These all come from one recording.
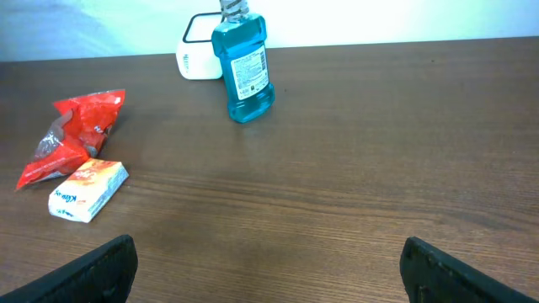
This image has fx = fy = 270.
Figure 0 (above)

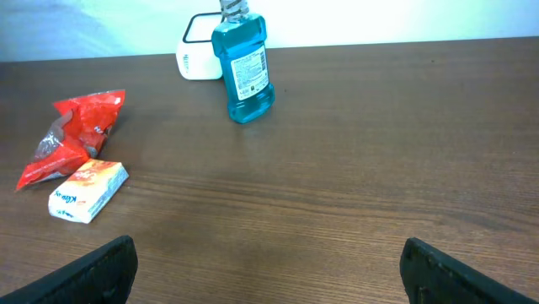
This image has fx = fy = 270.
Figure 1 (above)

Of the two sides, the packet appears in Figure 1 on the left.
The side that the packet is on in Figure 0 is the left.
